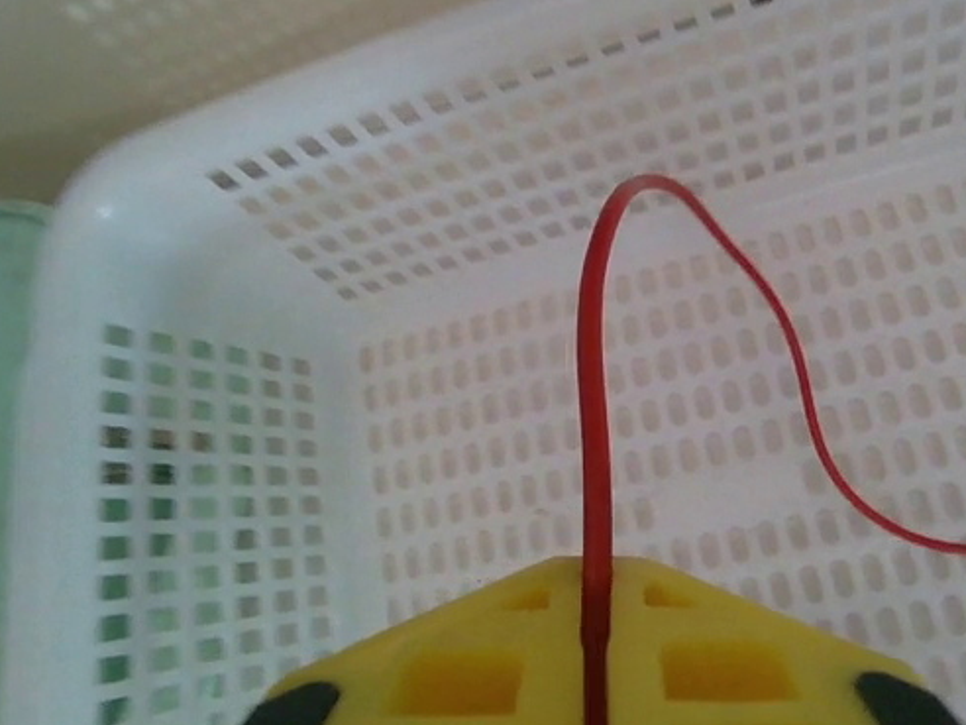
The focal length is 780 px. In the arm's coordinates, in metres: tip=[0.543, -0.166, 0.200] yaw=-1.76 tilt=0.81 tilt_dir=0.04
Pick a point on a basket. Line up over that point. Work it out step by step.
Basket: at (191, 431)
Spot straight below the gripper: (721, 583)
Offset right in the picture ~ -0.156 m
Offset up in the picture ~ 0.047 m
Picture right, in the arm's axes = (cos(yaw), sin(yaw)) = (cos(-1.76), sin(-1.76)) = (-0.188, -0.982)
Picture up, in the arm's axes = (-sin(yaw), cos(yaw)) = (0.982, -0.188)
Move = offset right * picture right + offset up * picture up = -0.156 * (-0.188, -0.982) + 0.047 * (0.982, -0.188) = (0.075, 0.144) m
Target = tip + move = (0.543, -0.166) + (0.075, 0.144) = (0.618, -0.022) m
Distance to move = sqrt(0.075**2 + 0.144**2) = 0.162 m
Already lined up (within 0.02 m)? 0.162 >= 0.02, so no
